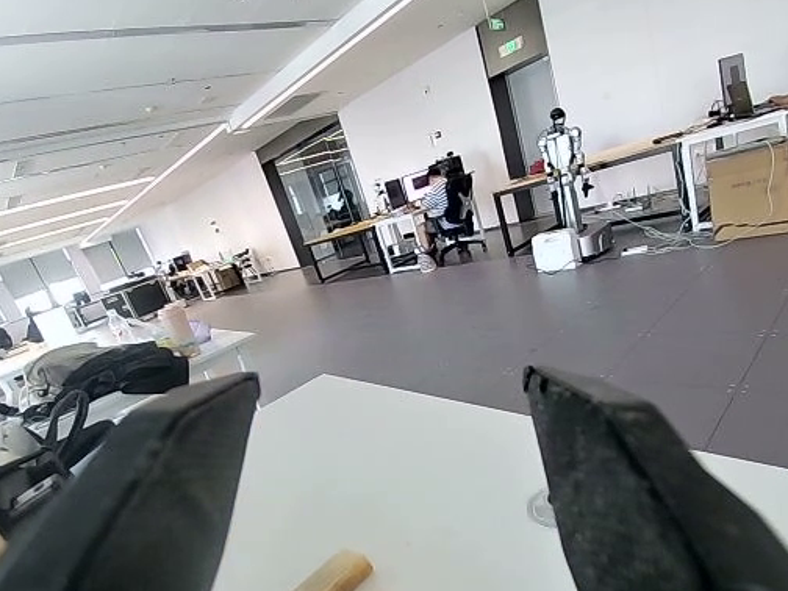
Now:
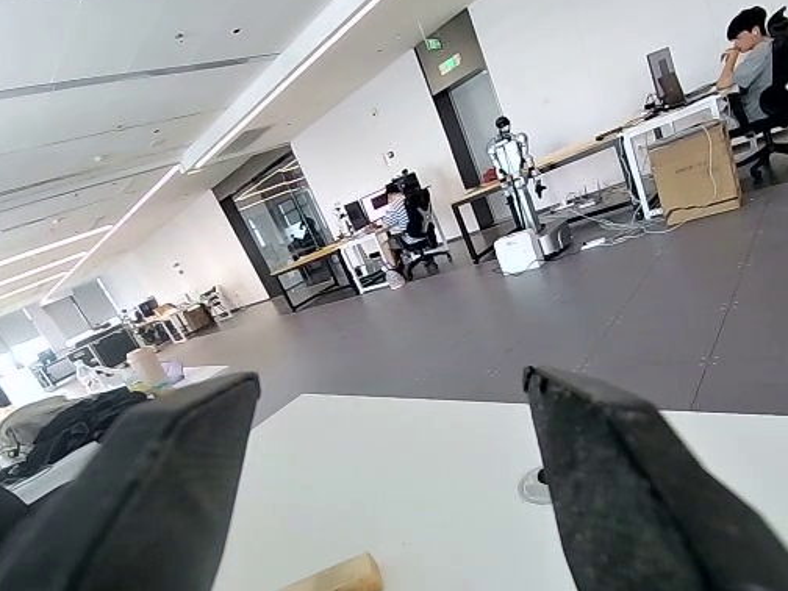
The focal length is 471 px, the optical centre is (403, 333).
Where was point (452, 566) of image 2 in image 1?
[453, 577]
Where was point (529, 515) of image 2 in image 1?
[536, 534]
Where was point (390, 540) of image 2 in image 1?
[394, 538]
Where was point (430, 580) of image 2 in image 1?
[430, 587]
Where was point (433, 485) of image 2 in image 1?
[443, 490]
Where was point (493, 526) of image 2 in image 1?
[498, 542]
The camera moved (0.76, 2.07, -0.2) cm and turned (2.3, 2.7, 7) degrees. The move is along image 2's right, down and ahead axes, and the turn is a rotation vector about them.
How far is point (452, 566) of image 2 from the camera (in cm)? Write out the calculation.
Match in image 1: (453, 577)
Lens distortion: small
With the camera's turn undone = (453, 577) rotated by (-2.3, -2.7, -7) degrees = (462, 593)
Shift in y = 593 − 566 = 27 px
Pixels from centre = 593 − 333 = 260 px
Depth = (focal length × move down − pixels from centre × move ahead) / shift = (471 × 2.07 − 260 × (-0.2)) / 27 = (974.97 − (-52)) / 27 = 1026.97 / 27 = 38.0 cm
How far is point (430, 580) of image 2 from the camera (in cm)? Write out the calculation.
Match in image 1: (430, 587)
Lens distortion: small
With the camera's turn undone = (430, 587) rotated by (-2.3, -2.7, -7) degrees = (441, 607)
Shift in y = 607 − 580 = 27 px
Pixels from centre = 607 − 333 = 274 px
Depth = (focal length × move down − pixels from centre × move ahead) / shift = (471 × 2.07 − 274 × (-0.2)) / 27 = (974.97 − (-54.8)) / 27 = 1029.77 / 27 = 38.1 cm
